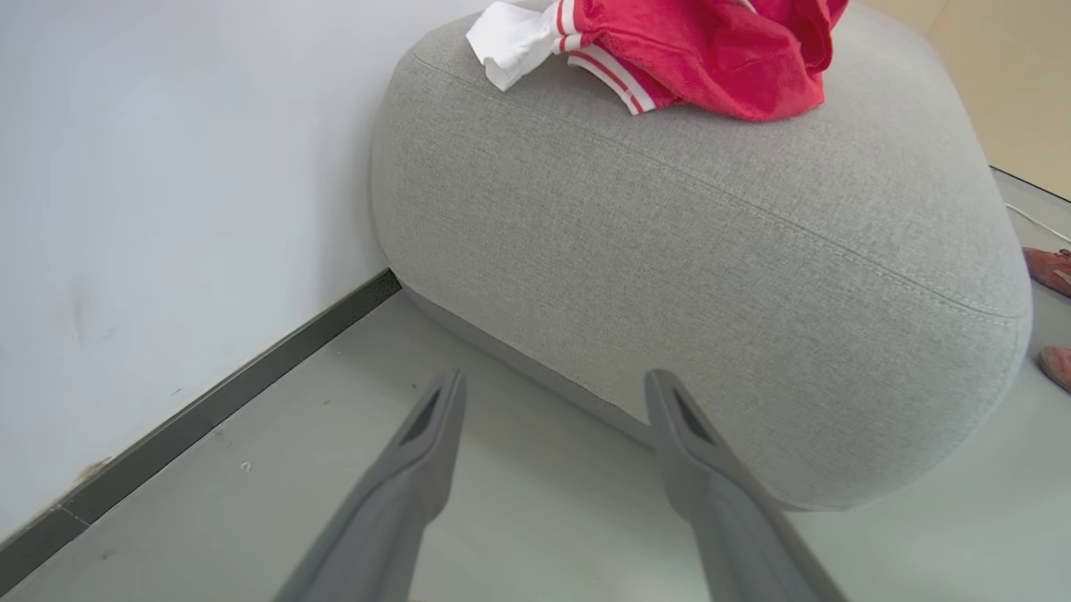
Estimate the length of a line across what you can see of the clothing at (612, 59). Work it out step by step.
Real span ≈ 23.7 cm
Edge pixels: (479, 59), (830, 59)
Span in pixels = 830 - 479 = 351 px
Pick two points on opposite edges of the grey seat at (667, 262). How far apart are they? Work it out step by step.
Real span ≈ 51.7 cm
Edge pixels: (395, 272), (1019, 251)
Span in pixels = sqrt((1019 - 395)^2 + (272 - 251)^2) = 624 px
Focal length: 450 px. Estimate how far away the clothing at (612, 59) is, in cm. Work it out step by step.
Distance = focal length * real span / span in pixels = 450 * 23.7 / 351 = 30.4 cm
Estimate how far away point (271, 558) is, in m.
0.370
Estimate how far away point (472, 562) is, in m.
0.404
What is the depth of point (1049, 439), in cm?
66.7
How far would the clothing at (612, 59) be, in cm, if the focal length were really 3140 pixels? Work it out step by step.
Distance = focal length * real span / span in pixels = 3140 * 23.7 / 351 = 212.0 cm
